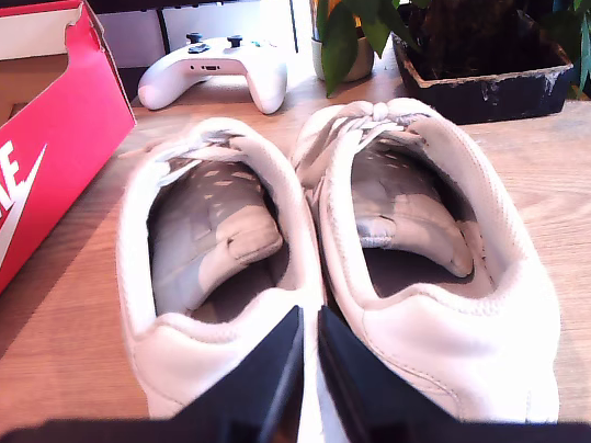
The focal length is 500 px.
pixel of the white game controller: (213,65)
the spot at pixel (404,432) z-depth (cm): 5.8
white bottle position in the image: not found
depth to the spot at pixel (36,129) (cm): 31.3
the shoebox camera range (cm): 30.0
